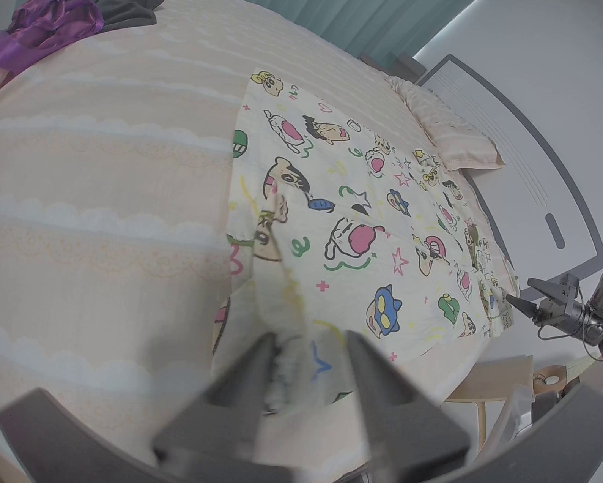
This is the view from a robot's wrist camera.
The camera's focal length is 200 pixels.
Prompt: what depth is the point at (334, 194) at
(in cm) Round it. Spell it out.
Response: seventeen centimetres

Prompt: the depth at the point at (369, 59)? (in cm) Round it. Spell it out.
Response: one hundred ten centimetres

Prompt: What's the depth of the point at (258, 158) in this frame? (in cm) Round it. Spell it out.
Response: fifteen centimetres

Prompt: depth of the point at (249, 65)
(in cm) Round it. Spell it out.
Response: twenty-two centimetres

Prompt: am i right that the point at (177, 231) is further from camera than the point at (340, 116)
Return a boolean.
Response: false

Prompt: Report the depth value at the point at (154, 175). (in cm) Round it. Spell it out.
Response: eleven centimetres

